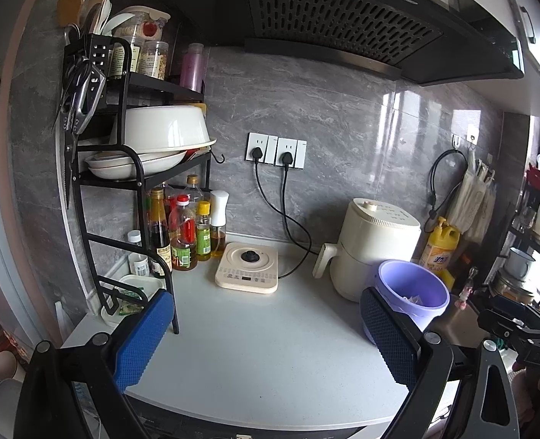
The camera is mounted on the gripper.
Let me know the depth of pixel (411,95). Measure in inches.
The depth is 23.3 inches.
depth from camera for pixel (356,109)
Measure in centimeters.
Depth: 63.0 centimeters.
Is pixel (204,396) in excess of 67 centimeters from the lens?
No.
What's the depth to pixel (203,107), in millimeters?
Roughly 608 millimeters from the viewpoint.
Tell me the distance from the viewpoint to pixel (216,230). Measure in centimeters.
I'd estimate 71.8 centimeters.
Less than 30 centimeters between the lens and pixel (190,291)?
No.
